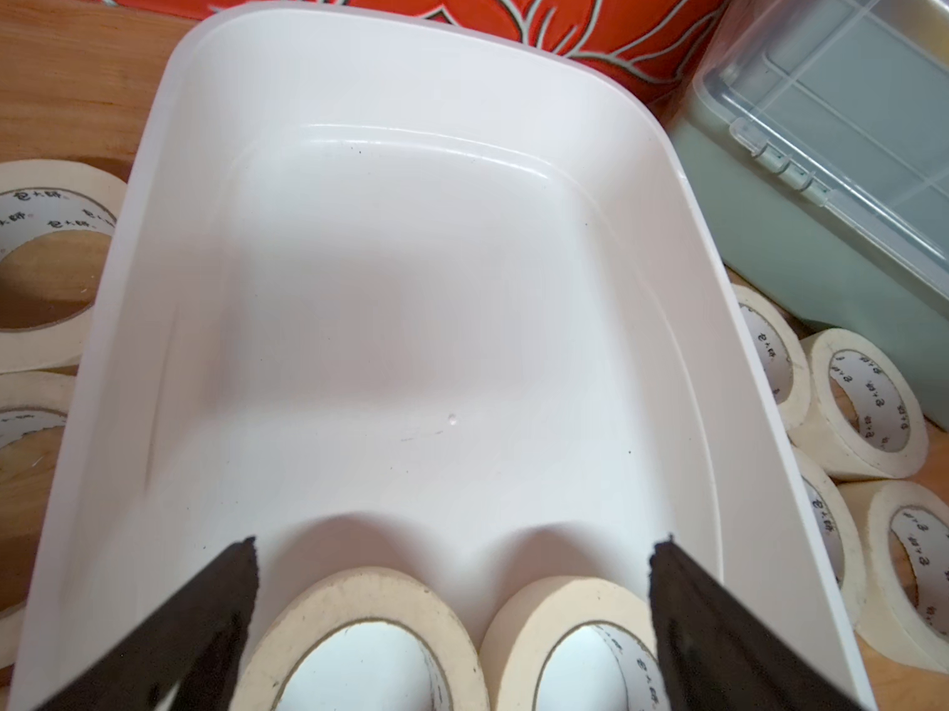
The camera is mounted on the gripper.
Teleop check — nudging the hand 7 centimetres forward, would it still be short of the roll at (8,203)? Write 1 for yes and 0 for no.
1

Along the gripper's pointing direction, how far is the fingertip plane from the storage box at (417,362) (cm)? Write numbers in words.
eighteen centimetres

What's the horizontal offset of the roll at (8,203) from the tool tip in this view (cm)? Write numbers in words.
twenty-four centimetres to the left

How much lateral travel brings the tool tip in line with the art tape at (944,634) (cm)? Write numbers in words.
thirty-three centimetres to the right

